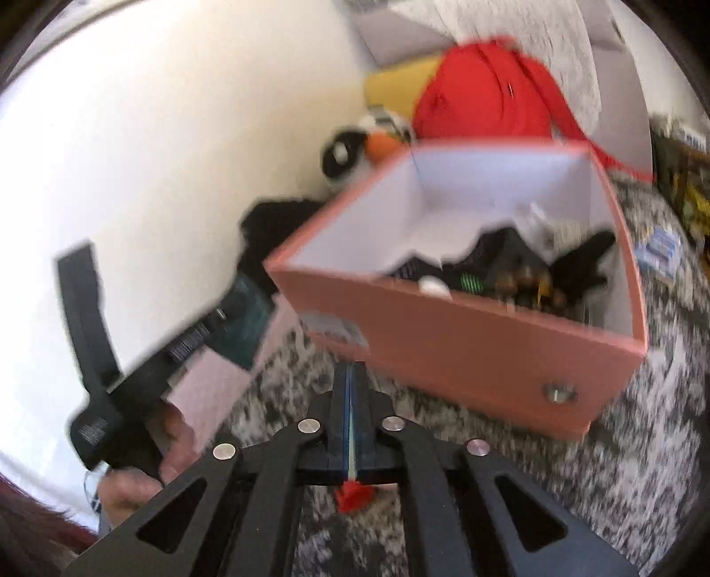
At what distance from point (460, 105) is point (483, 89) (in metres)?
0.06

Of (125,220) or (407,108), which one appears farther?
(407,108)

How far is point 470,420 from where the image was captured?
20.3cm

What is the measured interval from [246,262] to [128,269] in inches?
8.74

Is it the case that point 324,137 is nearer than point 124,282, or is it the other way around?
point 124,282

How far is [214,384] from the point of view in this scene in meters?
0.34

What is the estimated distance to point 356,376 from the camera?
0.297 feet

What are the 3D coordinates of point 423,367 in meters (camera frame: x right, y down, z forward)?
(0.051, 0.047, 0.205)

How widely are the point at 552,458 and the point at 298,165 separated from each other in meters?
0.67

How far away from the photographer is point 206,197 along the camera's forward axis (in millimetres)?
462

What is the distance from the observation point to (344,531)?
0.17 metres

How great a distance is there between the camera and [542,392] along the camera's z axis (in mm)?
136

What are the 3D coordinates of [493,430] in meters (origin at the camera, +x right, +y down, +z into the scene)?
(0.108, 0.097, 0.189)

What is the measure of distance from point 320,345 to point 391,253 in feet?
0.50

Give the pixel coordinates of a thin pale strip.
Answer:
(351, 448)

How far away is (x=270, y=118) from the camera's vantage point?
0.51 metres

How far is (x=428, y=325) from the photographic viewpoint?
16.1cm

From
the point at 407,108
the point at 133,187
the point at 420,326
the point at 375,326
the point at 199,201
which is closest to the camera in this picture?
the point at 420,326
